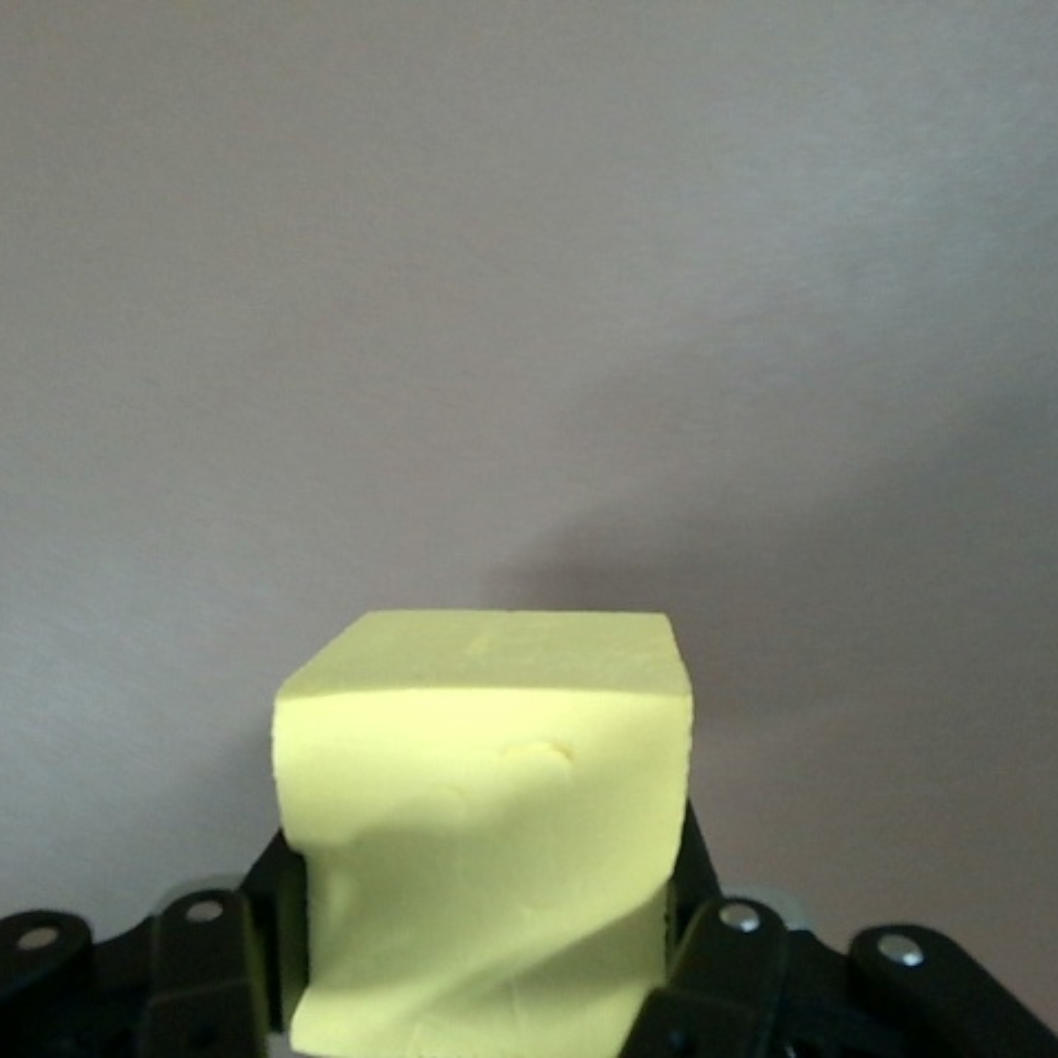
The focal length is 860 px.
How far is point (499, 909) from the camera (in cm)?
12.5
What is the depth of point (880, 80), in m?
0.246
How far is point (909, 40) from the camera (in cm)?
24.6
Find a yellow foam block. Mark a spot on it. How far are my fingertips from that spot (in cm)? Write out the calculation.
Where the fingertips would meet: at (495, 861), depth ≈ 16.4 cm
Yellow foam block: at (481, 765), depth ≈ 12.2 cm
Forward = object depth - fingertip depth = 12.2 - 16.4 = -4.2 cm
Right of the fingertips ≈ 0.1 cm
Down from the fingertips ≈ -3.0 cm
Distance = √(forward² + right² + down²) = √((-4.2)² + 0.1² + (-3.0)²) = 5.2 cm
